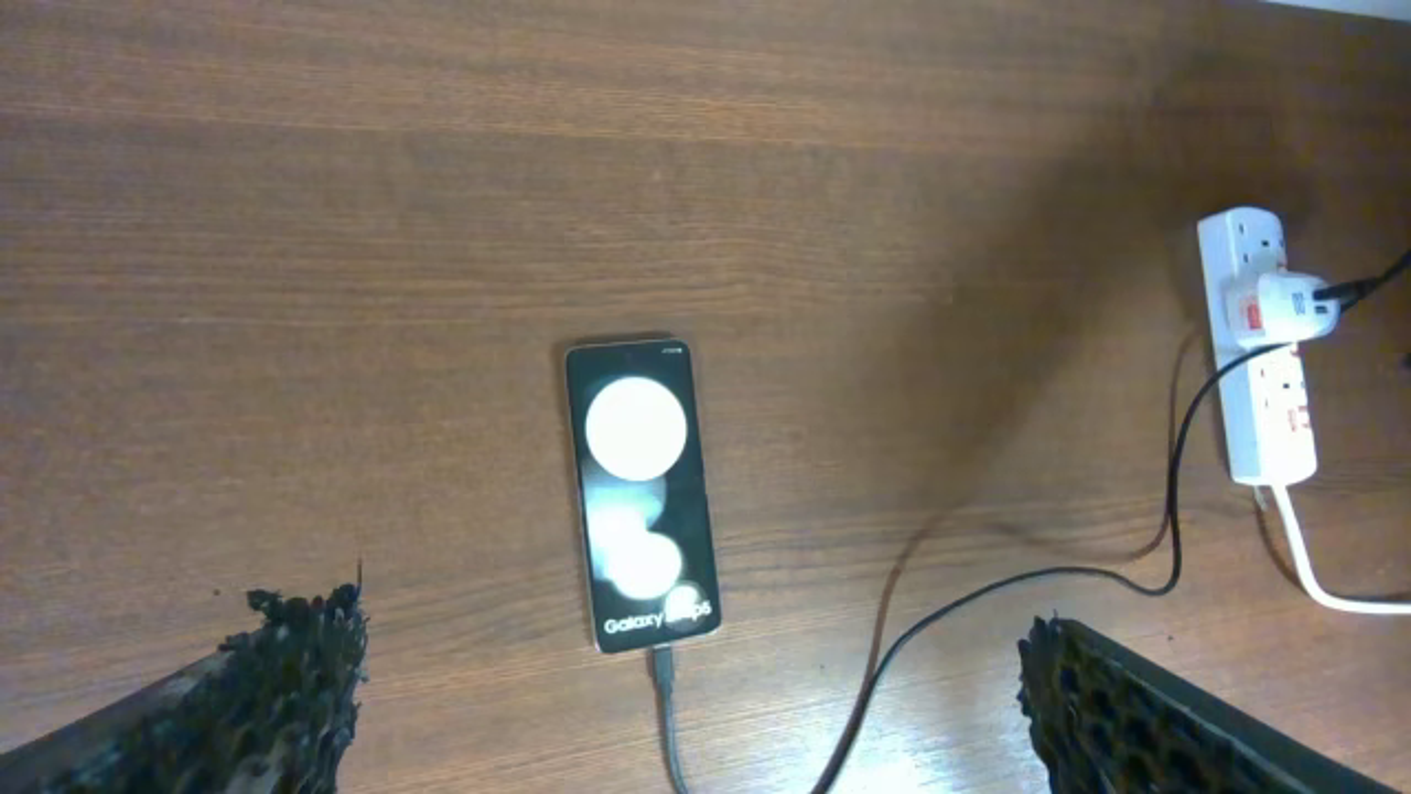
Can I get the width of the phone at (653, 587)?
(1) 69 millimeters
(2) 140 millimeters
(3) 16 millimeters
(4) 34 millimeters
(1) 69 millimeters
Give the true size of the phone at (653, 587) along its longest axis.
(1) 69 millimeters
(2) 107 millimeters
(3) 256 millimeters
(4) 166 millimeters
(4) 166 millimeters
Work out how far the phone at (653, 587) is from the camera's viewpoint.
(1) 390 millimeters
(2) 233 millimeters
(1) 390 millimeters
